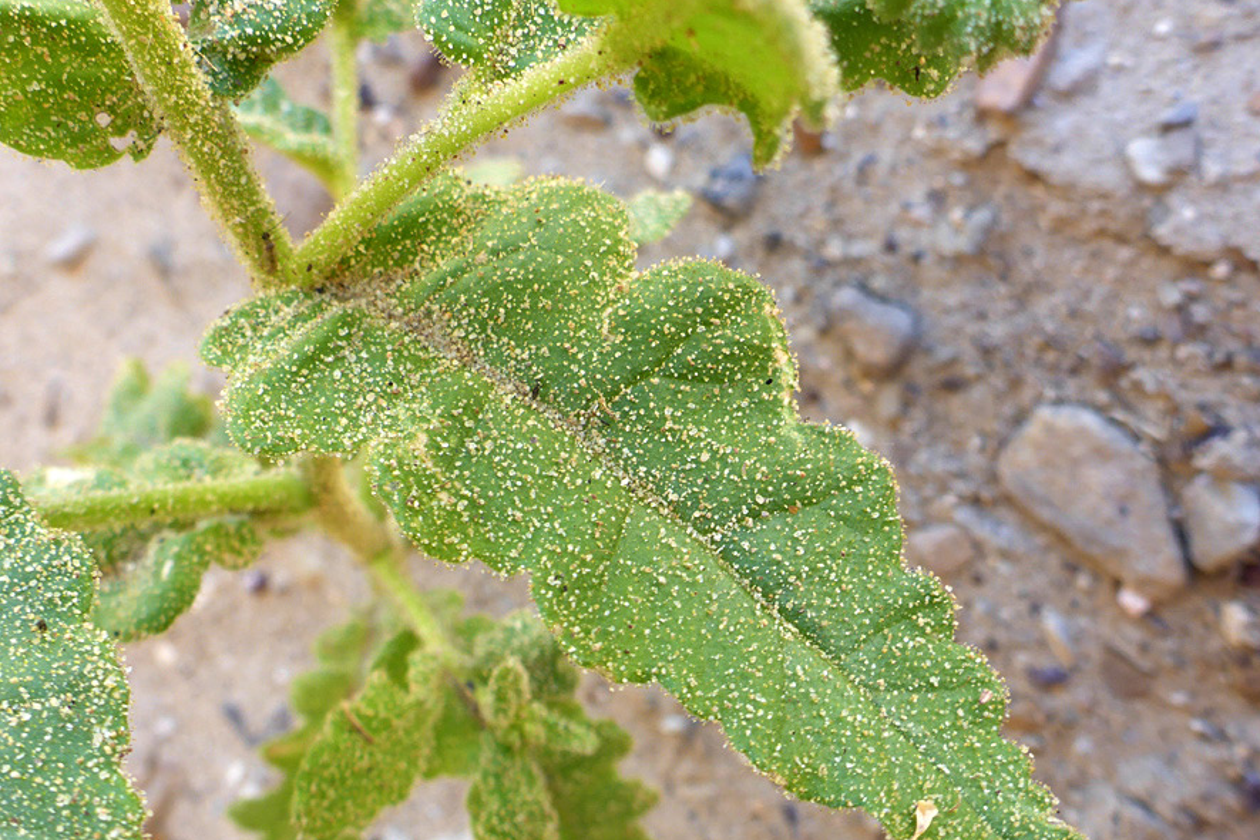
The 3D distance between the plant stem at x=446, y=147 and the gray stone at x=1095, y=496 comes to 9.9cm.
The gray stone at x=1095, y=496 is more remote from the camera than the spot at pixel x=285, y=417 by 6.6cm.
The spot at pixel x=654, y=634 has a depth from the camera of 9.0cm.
